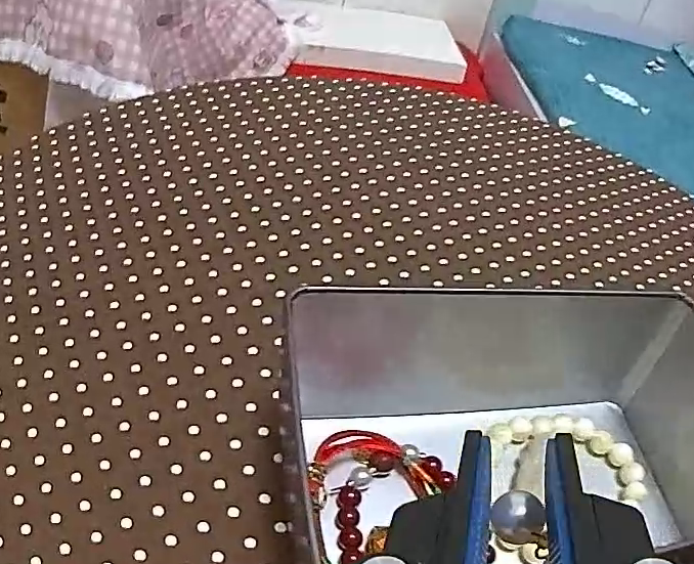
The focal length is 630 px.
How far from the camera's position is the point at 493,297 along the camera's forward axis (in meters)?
0.191

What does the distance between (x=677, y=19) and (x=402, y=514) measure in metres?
1.812

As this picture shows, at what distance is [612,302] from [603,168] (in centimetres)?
23.8

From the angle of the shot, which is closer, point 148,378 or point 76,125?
point 148,378

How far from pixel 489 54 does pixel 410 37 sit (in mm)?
244

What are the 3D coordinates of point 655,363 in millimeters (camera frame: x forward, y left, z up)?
(218, -117, -32)

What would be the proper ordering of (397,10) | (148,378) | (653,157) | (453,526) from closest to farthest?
(453,526), (148,378), (653,157), (397,10)

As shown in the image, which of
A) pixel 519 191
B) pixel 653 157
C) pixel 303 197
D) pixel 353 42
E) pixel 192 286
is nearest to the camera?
pixel 192 286

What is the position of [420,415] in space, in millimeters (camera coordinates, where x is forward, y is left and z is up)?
(232, -27, -50)

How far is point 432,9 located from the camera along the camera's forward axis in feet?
4.947

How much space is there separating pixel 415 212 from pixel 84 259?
0.172m

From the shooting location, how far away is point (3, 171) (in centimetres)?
31.5

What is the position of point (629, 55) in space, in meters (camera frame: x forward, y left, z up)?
(1.440, -0.704, 0.602)

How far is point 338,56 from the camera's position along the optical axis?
1.292m

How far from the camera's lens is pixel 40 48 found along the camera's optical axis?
778 millimetres

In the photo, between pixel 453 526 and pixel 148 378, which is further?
pixel 148 378

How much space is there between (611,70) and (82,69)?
3.786 ft

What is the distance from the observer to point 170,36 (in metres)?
1.143

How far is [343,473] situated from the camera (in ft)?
0.682

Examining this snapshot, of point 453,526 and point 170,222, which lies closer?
point 453,526

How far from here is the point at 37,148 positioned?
33.4cm

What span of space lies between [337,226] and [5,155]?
0.676ft

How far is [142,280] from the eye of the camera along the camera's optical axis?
0.890 ft
